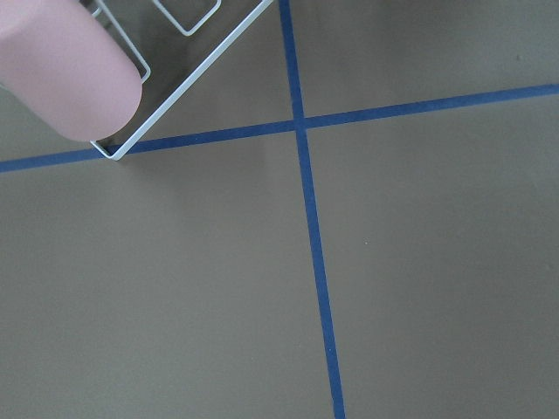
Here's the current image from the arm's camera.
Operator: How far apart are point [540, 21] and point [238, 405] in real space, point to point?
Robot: Roughly 46.6 centimetres.
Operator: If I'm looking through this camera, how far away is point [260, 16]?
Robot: Roughly 39.4 centimetres.
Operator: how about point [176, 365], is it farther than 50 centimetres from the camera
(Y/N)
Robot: N.
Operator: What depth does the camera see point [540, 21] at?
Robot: Roughly 38.5 centimetres.
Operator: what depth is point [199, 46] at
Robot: Roughly 39.4 centimetres.
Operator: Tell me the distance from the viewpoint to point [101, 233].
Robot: Roughly 39.5 centimetres.
